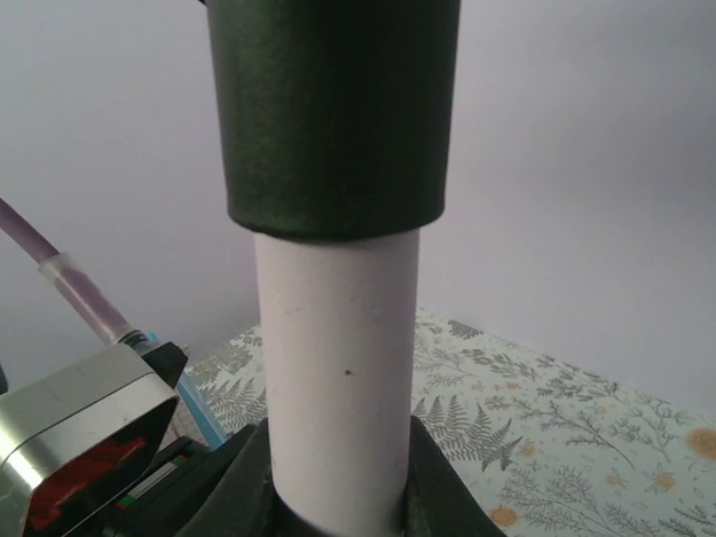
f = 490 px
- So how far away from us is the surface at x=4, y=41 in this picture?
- 56.3cm or so.
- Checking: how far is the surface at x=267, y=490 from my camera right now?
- Its depth is about 6.9cm.
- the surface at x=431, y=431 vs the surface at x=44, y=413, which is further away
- That's the surface at x=431, y=431.
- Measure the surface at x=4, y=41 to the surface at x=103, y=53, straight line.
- It's about 11.1cm.
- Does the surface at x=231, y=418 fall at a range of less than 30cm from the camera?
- no
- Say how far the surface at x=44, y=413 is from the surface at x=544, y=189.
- Somewhere around 49.9cm.
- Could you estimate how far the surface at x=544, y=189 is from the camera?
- Roughly 51.7cm.
